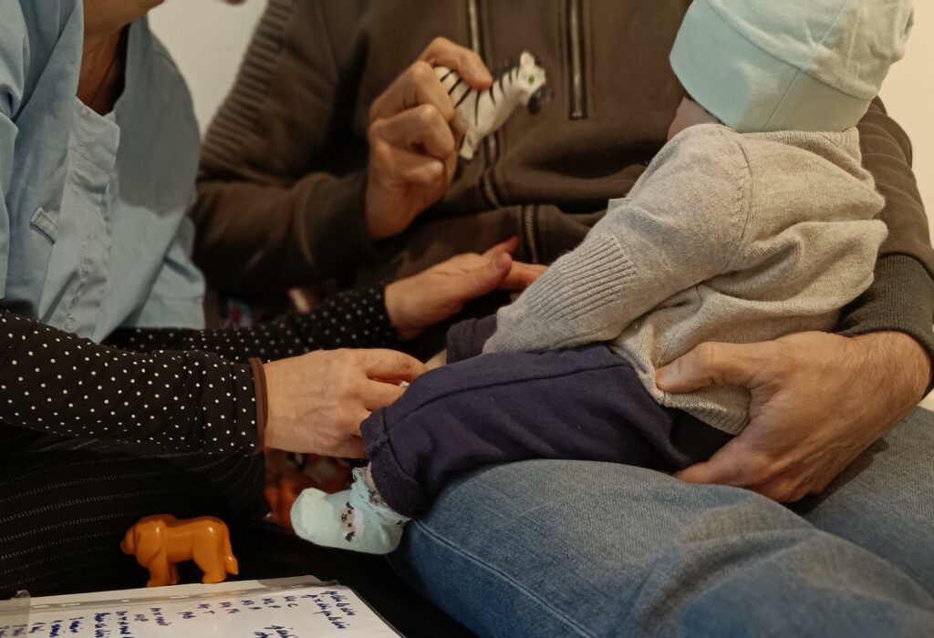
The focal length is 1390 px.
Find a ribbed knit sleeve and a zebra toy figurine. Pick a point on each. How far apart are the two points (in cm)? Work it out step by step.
Ribbed knit sleeve: at (638, 250), depth: about 91.5 cm
Zebra toy figurine: at (492, 100), depth: about 110.7 cm
Gap in the image plane: about 15.9 cm
Depth gap = 110.7 - 91.5 = 19.2 cm
Straight-line distance = sqrt(gap in the image plane^2 + depth gap^2) = sqrt(15.9^2 + 19.2^2) = 24.9 cm
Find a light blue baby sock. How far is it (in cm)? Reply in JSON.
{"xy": [348, 519], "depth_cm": 98.2}
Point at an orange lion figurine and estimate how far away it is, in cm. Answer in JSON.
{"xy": [181, 547], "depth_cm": 102.8}
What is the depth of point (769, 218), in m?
0.90
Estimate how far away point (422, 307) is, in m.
1.19
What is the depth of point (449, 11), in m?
1.21
